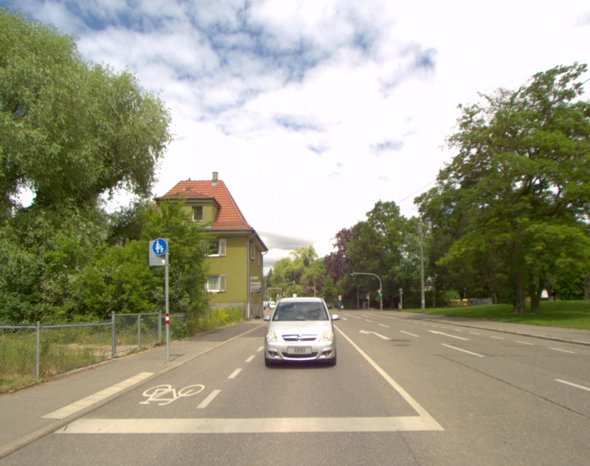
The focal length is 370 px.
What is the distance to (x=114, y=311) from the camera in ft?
50.0

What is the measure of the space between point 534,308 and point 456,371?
26.0 metres

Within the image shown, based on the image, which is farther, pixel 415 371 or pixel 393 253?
pixel 393 253

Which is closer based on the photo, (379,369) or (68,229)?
(379,369)

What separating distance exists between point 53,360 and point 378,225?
62242 mm

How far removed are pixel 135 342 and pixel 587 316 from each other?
24277 mm

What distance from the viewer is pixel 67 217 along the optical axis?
669 inches

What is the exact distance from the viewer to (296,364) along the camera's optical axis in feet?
28.8

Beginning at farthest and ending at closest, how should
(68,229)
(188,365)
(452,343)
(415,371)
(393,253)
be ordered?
(393,253)
(68,229)
(452,343)
(188,365)
(415,371)

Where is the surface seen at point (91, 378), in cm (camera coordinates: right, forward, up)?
(-428, 753, -305)

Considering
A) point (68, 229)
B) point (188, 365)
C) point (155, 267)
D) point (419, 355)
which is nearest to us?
point (188, 365)

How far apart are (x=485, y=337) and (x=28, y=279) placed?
1869 centimetres

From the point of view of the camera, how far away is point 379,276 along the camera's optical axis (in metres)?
64.2

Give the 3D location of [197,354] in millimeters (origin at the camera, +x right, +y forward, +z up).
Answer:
(-2997, 11088, -3734)

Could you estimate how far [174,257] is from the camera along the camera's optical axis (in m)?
16.7

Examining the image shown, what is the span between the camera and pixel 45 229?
1697 cm

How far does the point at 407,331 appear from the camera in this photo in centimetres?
1709

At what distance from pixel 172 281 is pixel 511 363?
38.8 ft

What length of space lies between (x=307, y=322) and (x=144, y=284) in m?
8.30

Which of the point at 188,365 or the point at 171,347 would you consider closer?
the point at 188,365

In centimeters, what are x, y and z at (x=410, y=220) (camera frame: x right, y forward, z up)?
(2080, 6803, 200)

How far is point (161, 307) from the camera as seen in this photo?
46.9ft

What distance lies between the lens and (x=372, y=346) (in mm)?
11867
